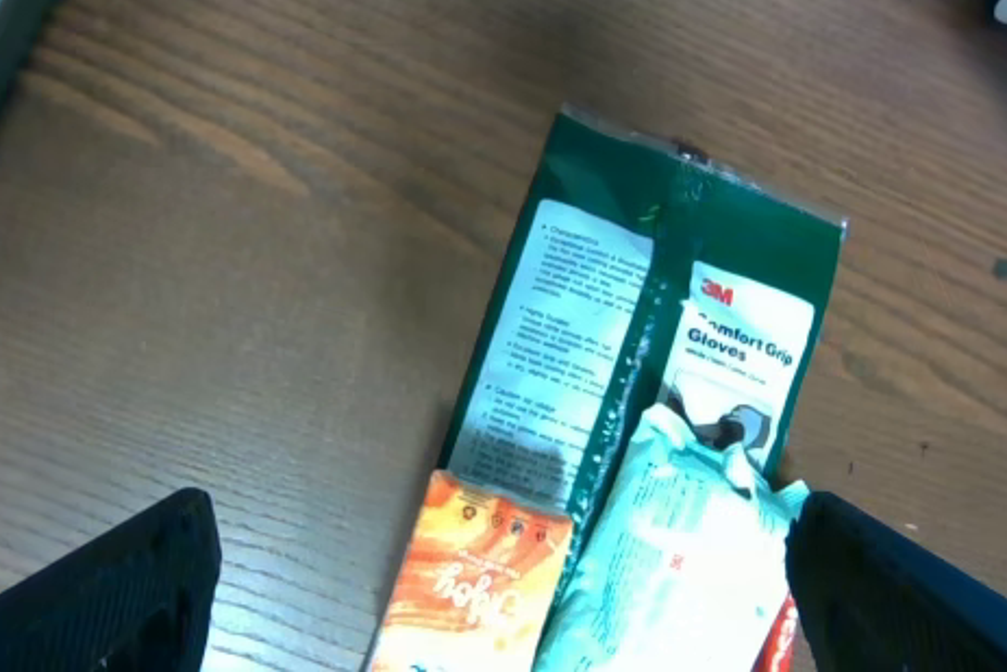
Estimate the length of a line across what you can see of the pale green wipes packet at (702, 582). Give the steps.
True size ≈ 7.3 cm
Edges: (591, 534), (775, 614)
Size in the image = √((775 - 591)² + (614 - 534)²) = 201 px
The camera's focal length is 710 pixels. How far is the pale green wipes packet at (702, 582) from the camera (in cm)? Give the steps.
Depth = focal length × true size / size in the image = 710 × 7.3 / 201 = 25.8 cm
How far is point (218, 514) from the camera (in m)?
0.257
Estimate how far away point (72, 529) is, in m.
0.249
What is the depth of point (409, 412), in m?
0.274
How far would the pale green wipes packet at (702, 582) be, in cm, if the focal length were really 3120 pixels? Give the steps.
Depth = focal length × true size / size in the image = 3120 × 7.3 / 201 = 113.3 cm
